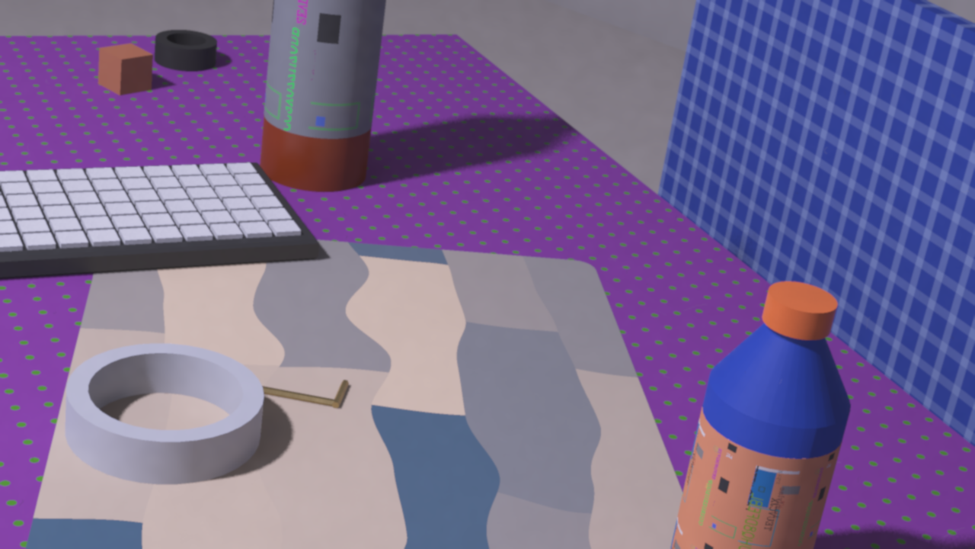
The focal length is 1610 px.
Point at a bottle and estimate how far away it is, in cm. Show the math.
Pixel: (768, 432)
Endpoints: (701, 407), (842, 439)
Span in pixels = √((842 − 701)² + (439 − 407)²) = 145 px
True span ≈ 6.2 cm
Depth = focal length × true span / span in pixels = 1610 × 6.2 / 145 = 68.8 cm
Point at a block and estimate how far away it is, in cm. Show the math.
Pixel: (125, 69)
Endpoints: (98, 69), (151, 69)
Span in pixels = 151 − 98 = 53 px
True span ≈ 4.1 cm
Depth = focal length × true span / span in pixels = 1610 × 4.1 / 53 = 124.5 cm
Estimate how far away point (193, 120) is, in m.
1.209
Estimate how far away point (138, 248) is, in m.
0.966
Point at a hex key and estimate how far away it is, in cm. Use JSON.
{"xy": [308, 397], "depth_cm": 85.7}
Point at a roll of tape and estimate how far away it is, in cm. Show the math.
Pixel: (156, 447)
Endpoints: (65, 410), (262, 417)
Span in pixels = √((262 − 65)² + (417 − 410)²) = 197 px
True span ≈ 9.4 cm
Depth = focal length × true span / span in pixels = 1610 × 9.4 / 197 = 76.8 cm
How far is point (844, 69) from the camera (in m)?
1.411
